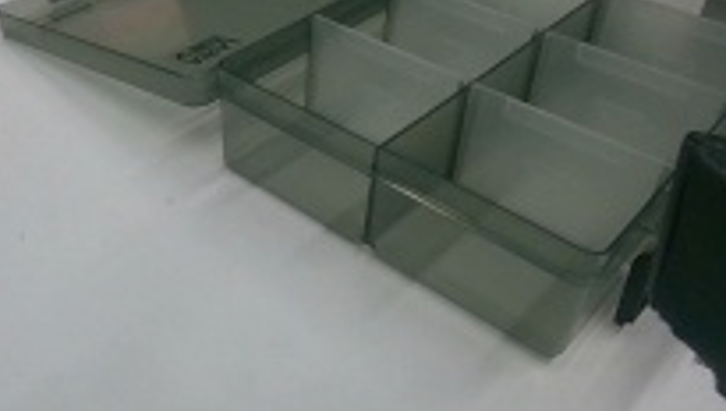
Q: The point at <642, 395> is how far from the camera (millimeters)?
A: about 213 millimeters
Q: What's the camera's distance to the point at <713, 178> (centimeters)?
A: about 8.8 centimeters
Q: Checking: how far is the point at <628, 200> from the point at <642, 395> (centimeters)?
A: about 5.4 centimeters
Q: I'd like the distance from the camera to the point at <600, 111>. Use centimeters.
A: about 27.6 centimeters
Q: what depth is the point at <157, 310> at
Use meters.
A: about 0.215 meters
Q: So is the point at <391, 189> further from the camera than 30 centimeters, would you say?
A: no
